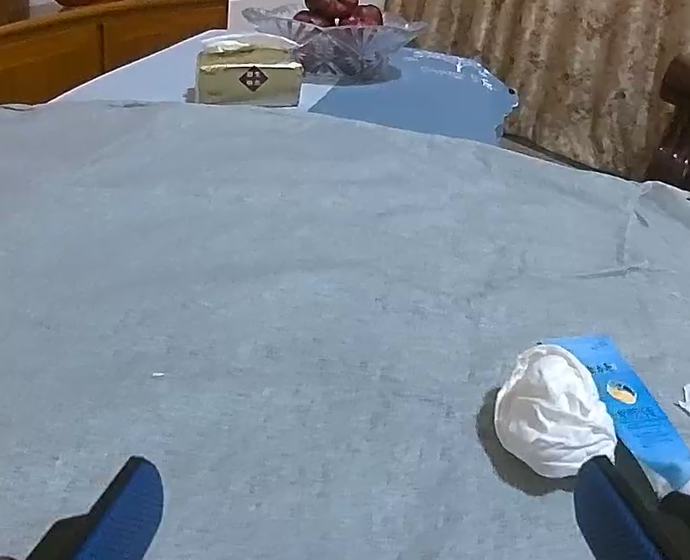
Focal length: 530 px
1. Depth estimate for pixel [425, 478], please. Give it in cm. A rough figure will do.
About 20 centimeters from the camera.
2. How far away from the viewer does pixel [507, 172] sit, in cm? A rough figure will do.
I'd estimate 47 centimeters.
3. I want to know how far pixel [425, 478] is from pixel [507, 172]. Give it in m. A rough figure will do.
I get 0.34 meters.
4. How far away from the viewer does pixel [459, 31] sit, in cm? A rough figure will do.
Estimated at 221 centimeters.
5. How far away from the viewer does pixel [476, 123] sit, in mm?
Looks like 618 millimeters.
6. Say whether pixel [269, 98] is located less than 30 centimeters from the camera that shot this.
No
